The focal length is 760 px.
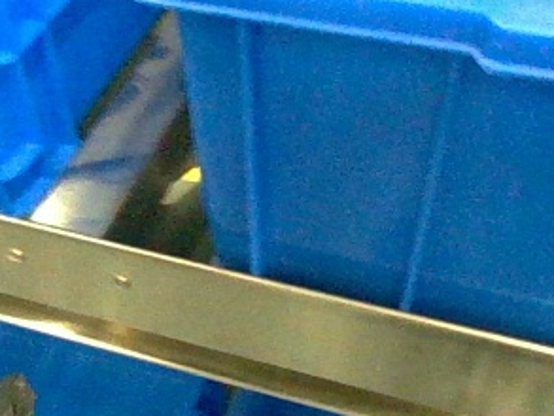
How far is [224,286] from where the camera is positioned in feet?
0.962

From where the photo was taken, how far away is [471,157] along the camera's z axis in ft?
0.814

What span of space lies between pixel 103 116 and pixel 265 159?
0.162 metres

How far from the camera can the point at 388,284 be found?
1.029ft

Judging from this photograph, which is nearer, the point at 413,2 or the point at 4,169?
the point at 413,2

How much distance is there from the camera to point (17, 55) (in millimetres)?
337

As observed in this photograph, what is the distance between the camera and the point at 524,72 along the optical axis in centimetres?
20.0

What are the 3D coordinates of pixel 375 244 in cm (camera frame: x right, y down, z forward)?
(3.9, 1.5, 29.9)

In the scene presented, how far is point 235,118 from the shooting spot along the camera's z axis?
27.2 centimetres

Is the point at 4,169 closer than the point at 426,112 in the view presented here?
No

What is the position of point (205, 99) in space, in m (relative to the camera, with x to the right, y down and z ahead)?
(-0.026, -0.039, 0.270)

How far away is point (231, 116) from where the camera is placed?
0.272 m

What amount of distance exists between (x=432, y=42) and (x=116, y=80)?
0.265 metres

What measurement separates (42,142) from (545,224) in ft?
0.785

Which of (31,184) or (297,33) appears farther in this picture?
(31,184)

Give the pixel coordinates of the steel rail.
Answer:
(229, 322)

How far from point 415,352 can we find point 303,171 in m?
0.082

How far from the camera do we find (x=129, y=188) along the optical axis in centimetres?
37.4
